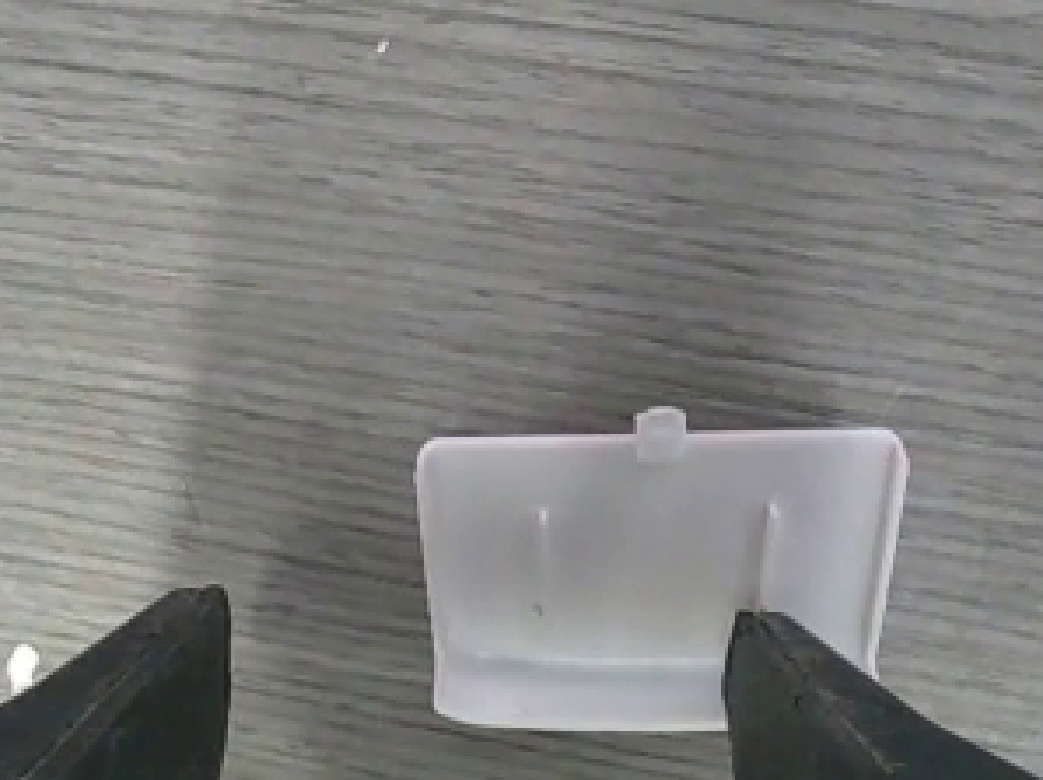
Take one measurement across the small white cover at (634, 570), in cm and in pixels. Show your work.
Real span ≈ 5.1 cm
Edges: (425, 570), (890, 570)
Span in pixels = 890 - 425 = 465 px
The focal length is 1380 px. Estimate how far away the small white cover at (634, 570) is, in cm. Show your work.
Distance = focal length × real span / span in pixels = 1380 × 5.1 / 465 = 15.1 cm
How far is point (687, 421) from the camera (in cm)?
15.2
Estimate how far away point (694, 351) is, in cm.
15.1
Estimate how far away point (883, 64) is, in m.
0.146
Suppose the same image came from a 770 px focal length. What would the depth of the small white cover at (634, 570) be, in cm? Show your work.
Distance = focal length × real span / span in pixels = 770 × 5.1 / 465 = 8.4 cm
